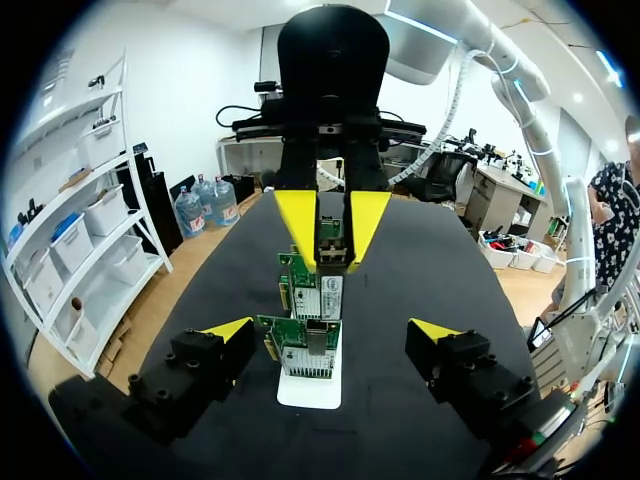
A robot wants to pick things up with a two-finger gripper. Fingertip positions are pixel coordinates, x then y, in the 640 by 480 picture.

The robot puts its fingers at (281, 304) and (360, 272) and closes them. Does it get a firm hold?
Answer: Yes

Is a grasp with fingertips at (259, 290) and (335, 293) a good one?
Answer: No

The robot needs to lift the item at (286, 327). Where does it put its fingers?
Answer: [[293, 310], [298, 276]]

